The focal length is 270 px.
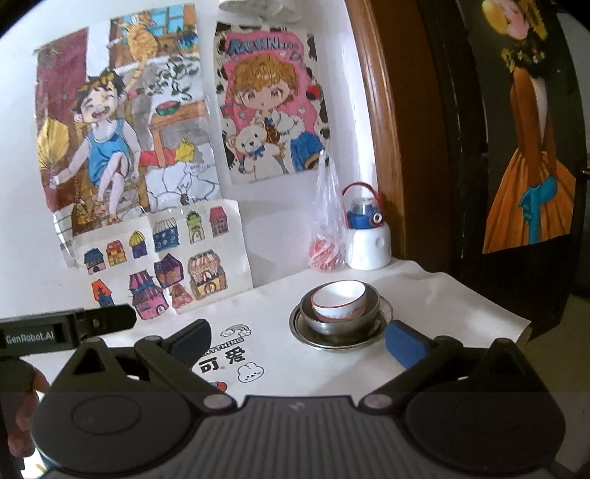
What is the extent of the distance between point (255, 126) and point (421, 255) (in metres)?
0.543

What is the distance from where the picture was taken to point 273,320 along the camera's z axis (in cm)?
51.9

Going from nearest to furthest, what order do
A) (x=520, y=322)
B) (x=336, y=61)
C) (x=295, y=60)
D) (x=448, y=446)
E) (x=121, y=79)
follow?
1. (x=448, y=446)
2. (x=520, y=322)
3. (x=121, y=79)
4. (x=295, y=60)
5. (x=336, y=61)

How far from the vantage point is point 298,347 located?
0.435 metres

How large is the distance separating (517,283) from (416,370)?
1157 millimetres

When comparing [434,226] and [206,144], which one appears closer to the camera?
[206,144]

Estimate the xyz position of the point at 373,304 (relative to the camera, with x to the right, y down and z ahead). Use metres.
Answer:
(0.118, 0.075, 0.409)

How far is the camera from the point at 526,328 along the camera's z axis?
0.330m

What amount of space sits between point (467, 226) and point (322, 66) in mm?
634

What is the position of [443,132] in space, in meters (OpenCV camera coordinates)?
(0.401, -0.338, 0.618)

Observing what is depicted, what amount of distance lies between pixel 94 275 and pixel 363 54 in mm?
806

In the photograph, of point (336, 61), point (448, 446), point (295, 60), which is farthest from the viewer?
point (336, 61)

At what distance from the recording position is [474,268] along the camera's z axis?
79.7cm

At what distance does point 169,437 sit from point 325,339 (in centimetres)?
37.9

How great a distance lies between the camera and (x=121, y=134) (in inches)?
16.58

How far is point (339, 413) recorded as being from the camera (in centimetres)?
5.2

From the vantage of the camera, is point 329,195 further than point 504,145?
No

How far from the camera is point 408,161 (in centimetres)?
59.4

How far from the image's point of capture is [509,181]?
0.681 meters

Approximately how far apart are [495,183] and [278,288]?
29.39 inches

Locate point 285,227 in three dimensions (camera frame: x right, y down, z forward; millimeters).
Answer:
(-29, -67, 657)

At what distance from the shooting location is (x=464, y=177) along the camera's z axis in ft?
2.220

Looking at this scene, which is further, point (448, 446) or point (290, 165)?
point (290, 165)
